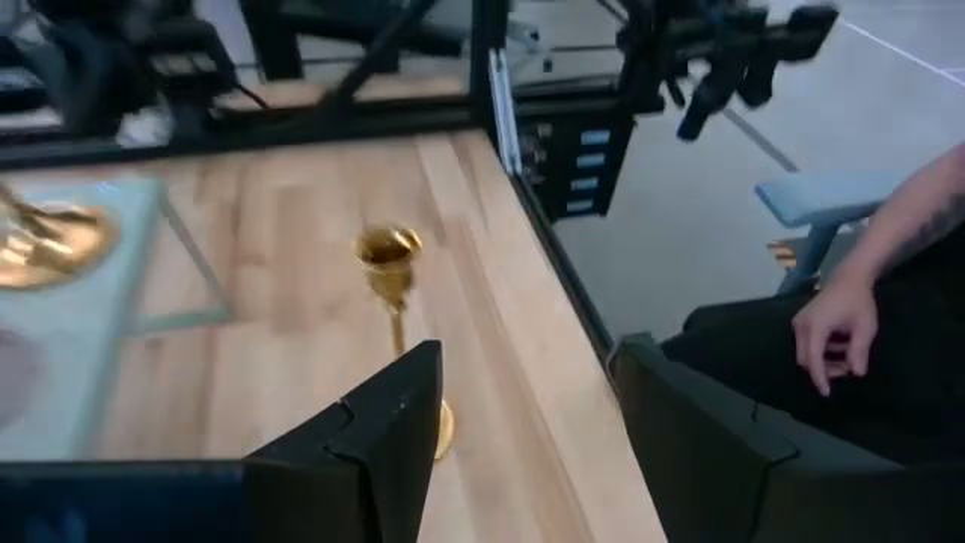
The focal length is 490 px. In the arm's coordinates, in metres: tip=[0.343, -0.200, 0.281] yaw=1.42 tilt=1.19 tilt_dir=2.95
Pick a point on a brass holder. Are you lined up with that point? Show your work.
Brass holder: pixel (386, 243)
Where the gripper would land if lowered straight down: below the image
Gap right in the image ≈ -0.053 m
Gap up in the image ≈ 0.125 m
Image right, in the arm's axes = (cos(yaw), sin(yaw)) = (cos(1.42), sin(1.42)) = (0.150, 0.989)
Image up, in the arm's axes = (-sin(yaw), cos(yaw)) = (-0.989, 0.150)
Move = gap right × image right + gap up × image up = -0.053 × (0.150, 0.989) + 0.125 × (-0.989, 0.150) = (-0.132, -0.034) m
New position = tip + move = (0.343, -0.200) + (-0.132, -0.034) = (0.211, -0.234) m
Distance to move = √((-0.132)² + (-0.034)²) = 0.136 m
Lined up (within 0.02 m)? 0.136 ≥ 0.02, so no
